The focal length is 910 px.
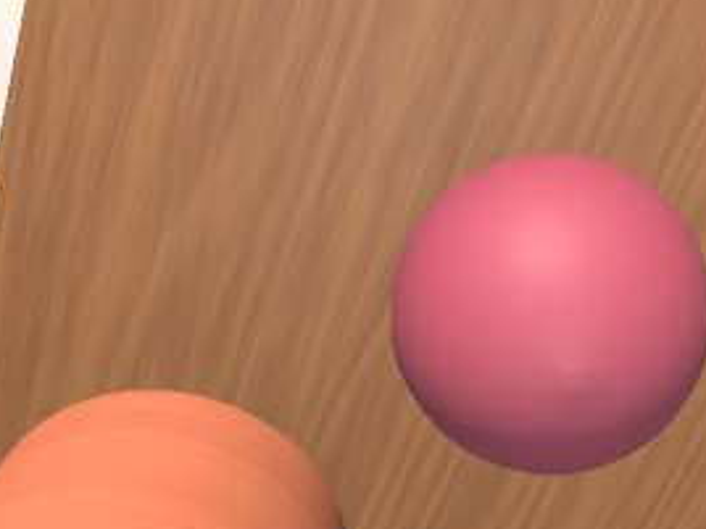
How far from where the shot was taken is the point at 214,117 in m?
0.155

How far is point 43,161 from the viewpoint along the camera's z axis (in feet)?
0.521

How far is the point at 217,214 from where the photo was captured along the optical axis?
0.160 meters

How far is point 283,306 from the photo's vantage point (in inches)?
6.46

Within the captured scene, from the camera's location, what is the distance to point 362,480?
174mm

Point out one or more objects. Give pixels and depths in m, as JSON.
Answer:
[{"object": "ball", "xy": [551, 314], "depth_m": 0.112}]

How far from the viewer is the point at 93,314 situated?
0.167 metres

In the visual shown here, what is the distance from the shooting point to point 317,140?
15.5 cm
